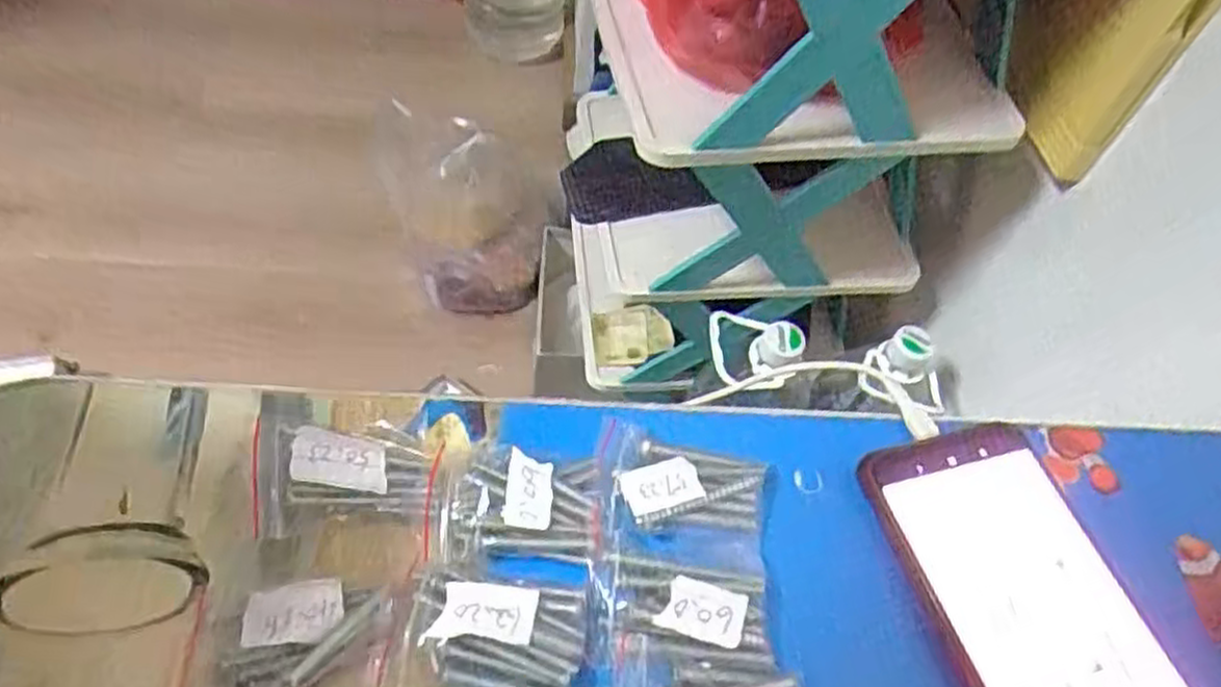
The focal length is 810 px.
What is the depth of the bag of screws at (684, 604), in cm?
28.2
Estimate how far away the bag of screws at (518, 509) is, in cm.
29.3
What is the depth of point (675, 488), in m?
0.294
